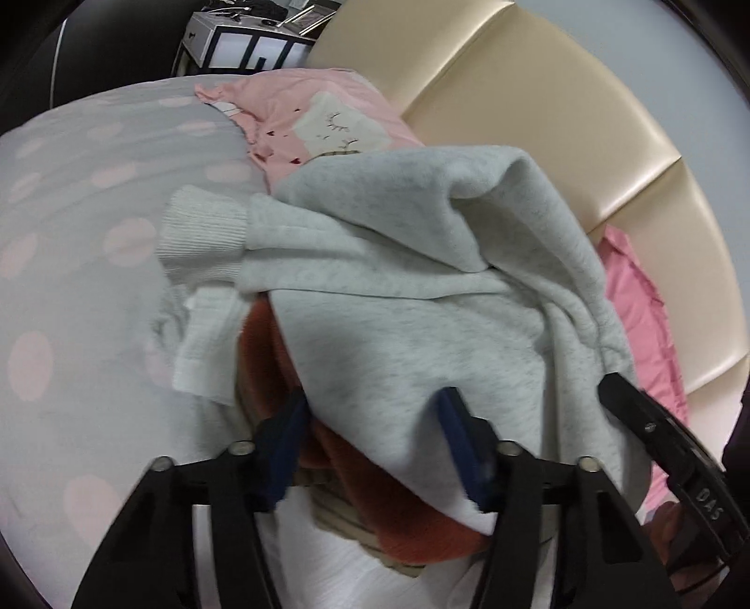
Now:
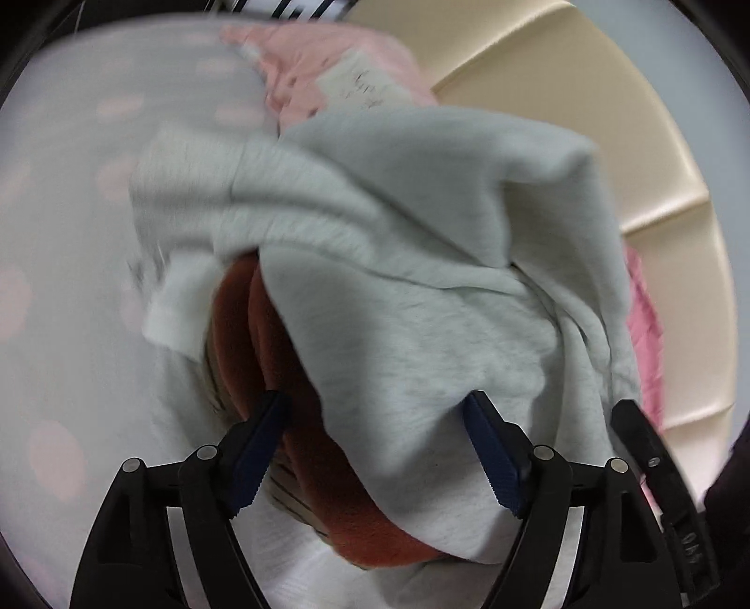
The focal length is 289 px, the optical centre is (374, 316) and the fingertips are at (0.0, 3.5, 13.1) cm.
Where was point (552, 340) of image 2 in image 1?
[539, 325]
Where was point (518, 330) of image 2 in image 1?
[507, 322]
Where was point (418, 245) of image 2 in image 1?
[403, 267]
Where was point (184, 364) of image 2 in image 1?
[217, 409]
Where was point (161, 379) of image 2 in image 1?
[195, 426]
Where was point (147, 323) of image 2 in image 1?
[174, 376]
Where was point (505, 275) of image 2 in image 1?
[485, 277]
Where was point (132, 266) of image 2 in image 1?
[152, 325]
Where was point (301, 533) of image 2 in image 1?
[348, 552]
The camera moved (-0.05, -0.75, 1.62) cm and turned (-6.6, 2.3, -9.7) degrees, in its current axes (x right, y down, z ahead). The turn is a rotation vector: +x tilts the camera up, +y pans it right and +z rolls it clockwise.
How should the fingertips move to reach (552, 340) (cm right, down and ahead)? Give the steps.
Same point in image 1: (539, 325)
Lens distortion: too large to triangulate
Estimated depth ≈ 11.8 cm
Right of the camera ≈ 8.4 cm
Down from the camera ≈ 1.2 cm
Offset = (right, down, depth) - fingertips = (8.4, 1.2, 11.8) - (0.0, 3.5, 13.1) = (8.4, -2.3, -1.3) cm
Is that point where the fingertips would close? no
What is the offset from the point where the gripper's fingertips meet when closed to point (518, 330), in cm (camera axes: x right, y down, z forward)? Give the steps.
Same point in image 1: (507, 322)
Lens distortion: too large to triangulate
Estimated depth ≈ 12.0 cm
Right of the camera ≈ 6.6 cm
Down from the camera ≈ 0.6 cm
Offset = (right, down, depth) - fingertips = (6.6, 0.6, 12.0) - (0.0, 3.5, 13.1) = (6.6, -2.9, -1.1) cm
Is that point where the fingertips would close? no
